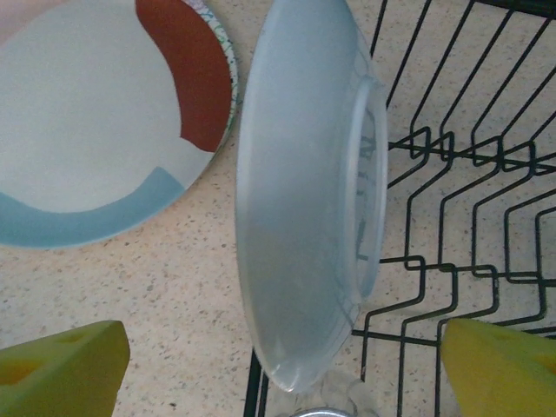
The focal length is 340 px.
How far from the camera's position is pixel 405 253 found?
0.27 m

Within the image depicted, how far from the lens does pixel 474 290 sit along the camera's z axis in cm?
26.7

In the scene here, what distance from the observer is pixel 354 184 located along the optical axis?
0.418 feet

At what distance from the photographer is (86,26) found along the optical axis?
0.30 meters

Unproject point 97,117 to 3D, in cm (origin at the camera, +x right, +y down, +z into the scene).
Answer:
(-14.8, -7.7, 27.6)

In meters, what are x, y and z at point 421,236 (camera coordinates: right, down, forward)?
(0.116, 0.020, 0.276)

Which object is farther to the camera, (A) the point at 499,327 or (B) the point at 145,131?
(B) the point at 145,131

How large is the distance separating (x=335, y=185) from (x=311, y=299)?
4.1 centimetres

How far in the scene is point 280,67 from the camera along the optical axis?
0.10 metres

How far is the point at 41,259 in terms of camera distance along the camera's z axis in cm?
25.4

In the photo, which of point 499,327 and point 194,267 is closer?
point 499,327

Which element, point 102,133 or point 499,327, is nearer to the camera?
point 499,327

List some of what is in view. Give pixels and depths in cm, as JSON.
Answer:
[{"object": "pale plate", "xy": [304, 200], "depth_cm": 10.8}]

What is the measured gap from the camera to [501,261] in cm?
27.4

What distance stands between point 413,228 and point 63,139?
29.0 cm

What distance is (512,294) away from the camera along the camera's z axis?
0.27 m

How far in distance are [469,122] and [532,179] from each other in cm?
7.2

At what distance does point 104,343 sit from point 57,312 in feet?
0.67
